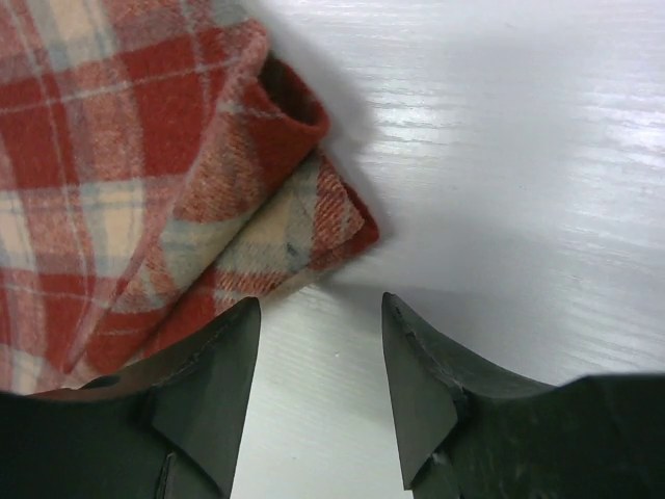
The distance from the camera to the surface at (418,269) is 14.1 centimeters.
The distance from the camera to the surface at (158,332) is 18.4 centimeters.
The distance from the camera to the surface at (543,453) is 4.0 centimeters.
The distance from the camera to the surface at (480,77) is 11.9 centimeters.
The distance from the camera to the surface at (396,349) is 11.1 centimeters.
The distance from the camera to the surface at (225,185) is 11.8 centimeters.
